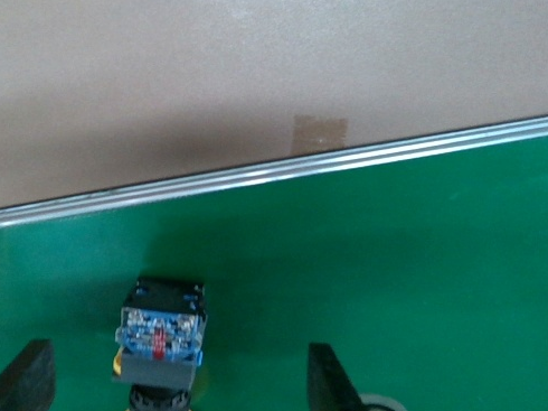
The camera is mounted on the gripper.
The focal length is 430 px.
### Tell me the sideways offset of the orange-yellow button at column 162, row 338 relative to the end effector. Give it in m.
0.010 m to the left

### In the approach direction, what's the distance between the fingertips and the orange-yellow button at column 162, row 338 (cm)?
1.9 cm

